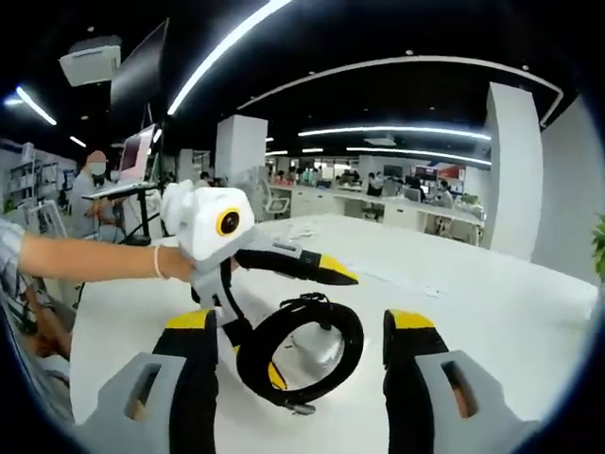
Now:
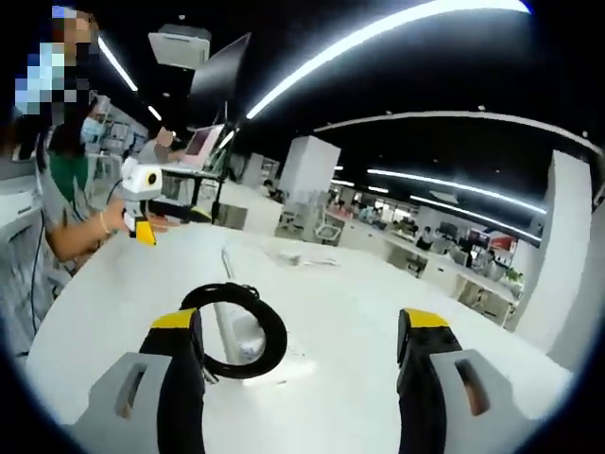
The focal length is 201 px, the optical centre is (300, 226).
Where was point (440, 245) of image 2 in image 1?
[390, 188]
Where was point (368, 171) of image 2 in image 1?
[299, 135]
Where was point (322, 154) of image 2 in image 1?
[251, 130]
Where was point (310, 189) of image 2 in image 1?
[248, 168]
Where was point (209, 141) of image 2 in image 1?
[142, 148]
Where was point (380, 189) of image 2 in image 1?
[314, 149]
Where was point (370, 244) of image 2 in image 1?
[322, 205]
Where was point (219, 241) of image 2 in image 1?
hidden
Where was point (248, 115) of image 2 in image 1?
[169, 112]
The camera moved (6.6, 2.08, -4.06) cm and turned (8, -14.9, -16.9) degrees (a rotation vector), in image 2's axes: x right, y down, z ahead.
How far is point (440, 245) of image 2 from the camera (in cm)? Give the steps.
In image 1: (390, 188)
Lens distortion: too large to triangulate
Depth ≈ 288.4 cm
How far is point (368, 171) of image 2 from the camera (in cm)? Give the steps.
In image 1: (299, 135)
Lens distortion: too large to triangulate
Depth ≈ 519.1 cm
